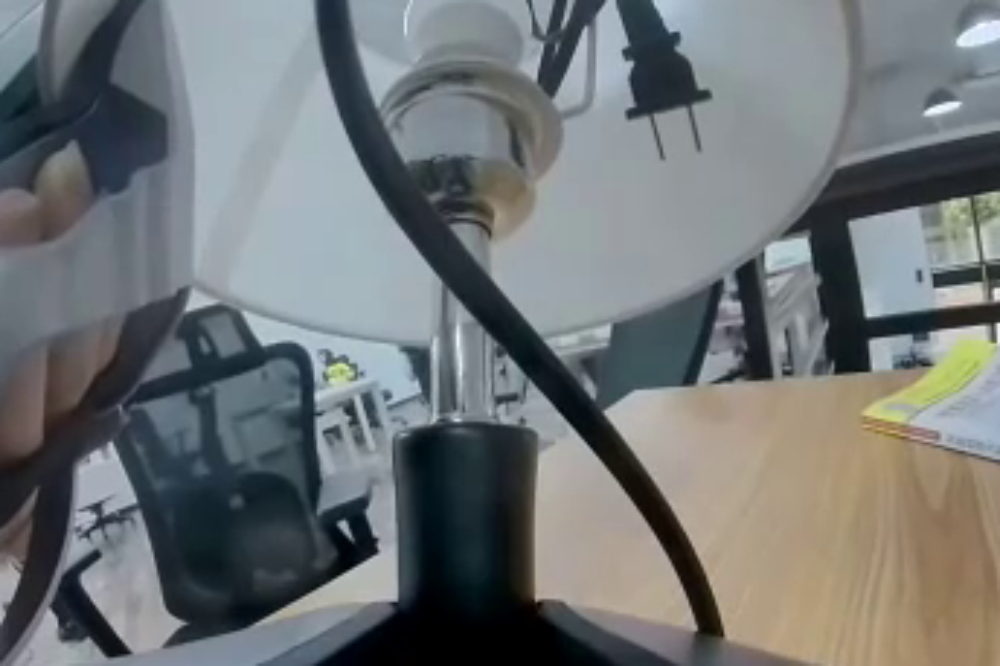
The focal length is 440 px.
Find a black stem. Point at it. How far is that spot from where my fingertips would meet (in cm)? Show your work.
Where the fingertips would meet: pixel (436, 595), depth ≈ 10.7 cm
Black stem: pixel (469, 524), depth ≈ 9.5 cm
Ahead = object depth - fingertip depth = 9.5 - 10.7 = -1.2 cm
Right of the fingertips ≈ 0.8 cm
Down from the fingertips ≈ -2.3 cm
Distance = √(ahead² + right² + down²) = √((-1.2)² + 0.8² + (-2.3)²) = 2.7 cm
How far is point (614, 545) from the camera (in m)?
0.285
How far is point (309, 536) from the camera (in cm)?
96.2
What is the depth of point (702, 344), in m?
0.654
